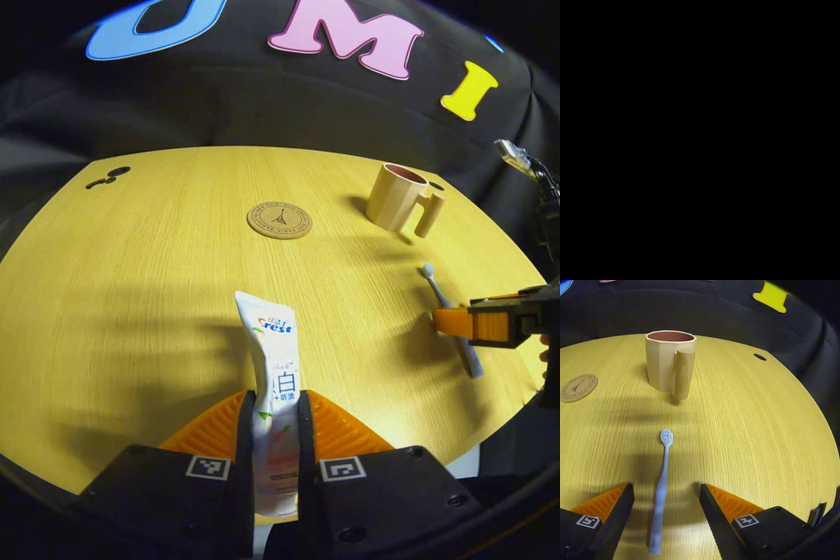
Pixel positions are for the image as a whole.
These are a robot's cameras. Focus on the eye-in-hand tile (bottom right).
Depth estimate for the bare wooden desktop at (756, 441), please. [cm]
21.5cm.
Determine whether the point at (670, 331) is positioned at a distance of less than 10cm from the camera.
No.
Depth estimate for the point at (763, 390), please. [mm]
315mm.
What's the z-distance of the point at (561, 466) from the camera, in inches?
4.4in.
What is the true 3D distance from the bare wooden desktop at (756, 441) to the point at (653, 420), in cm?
16.5cm.
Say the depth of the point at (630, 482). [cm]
13.4cm.
